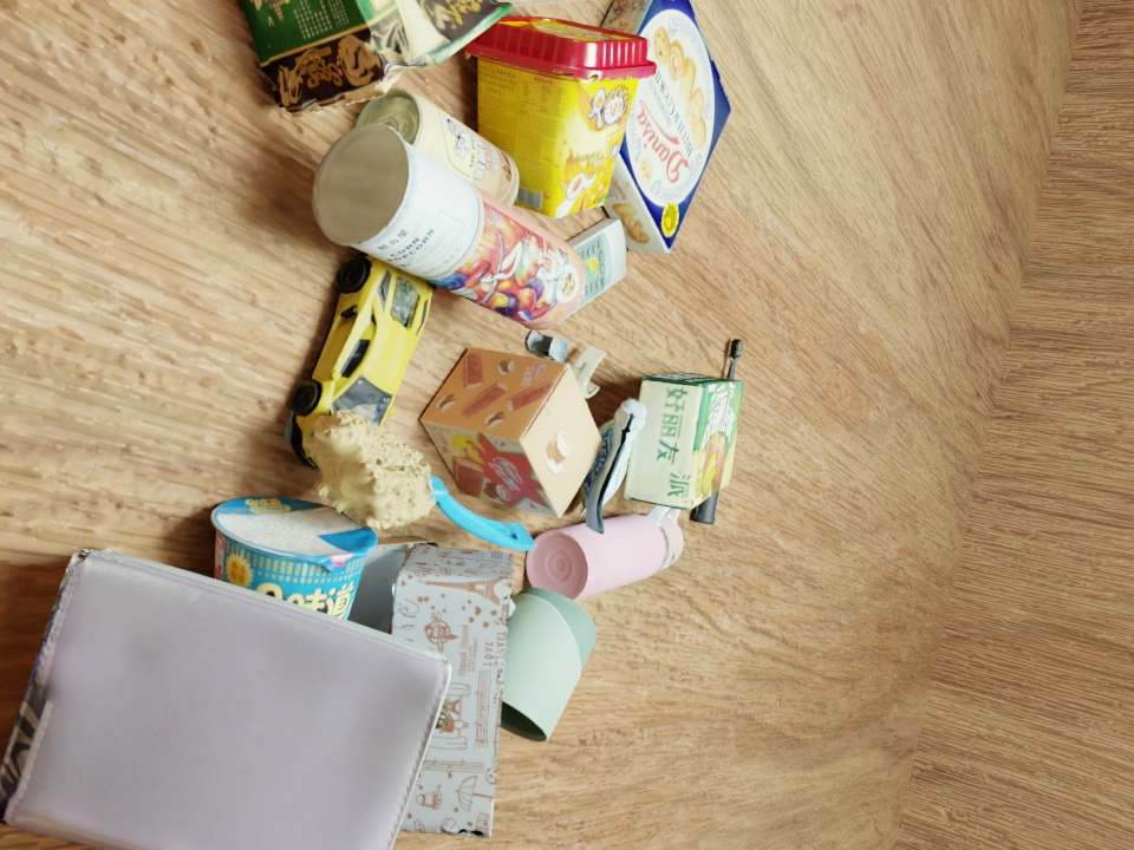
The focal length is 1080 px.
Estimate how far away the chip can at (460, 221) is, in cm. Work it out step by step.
Opposite edges: (322, 158), (566, 318)
Real span across the view ≈ 18.7 cm
Span in the image = sqrt((566 - 322)^2 + (318 - 158)^2) = 292 px
Depth = focal length * real span / span in the image = 1080 * 18.7 / 292 = 69.2 cm
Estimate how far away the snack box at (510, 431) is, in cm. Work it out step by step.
Opposite edges: (422, 411), (595, 458)
Real span across the view ≈ 13.5 cm
Span in the image = sqrt((595 - 422)^2 + (458 - 411)^2) = 179 px
Depth = focal length * real span / span in the image = 1080 * 13.5 / 179 = 81.5 cm
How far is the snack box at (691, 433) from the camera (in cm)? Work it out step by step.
Opposite edges: (693, 374), (672, 508)
Real span across the view ≈ 13.1 cm
Span in the image = sqrt((693 - 672)^2 + (508 - 374)^2) = 136 px
Depth = focal length * real span / span in the image = 1080 * 13.1 / 136 = 104.0 cm
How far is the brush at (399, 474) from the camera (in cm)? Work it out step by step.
Opposite edges: (321, 416), (525, 551)
Real span across the view ≈ 16.6 cm
Span in the image = sqrt((525 - 321)^2 + (551 - 416)^2) = 245 px
Depth = focal length * real span / span in the image = 1080 * 16.6 / 245 = 73.2 cm
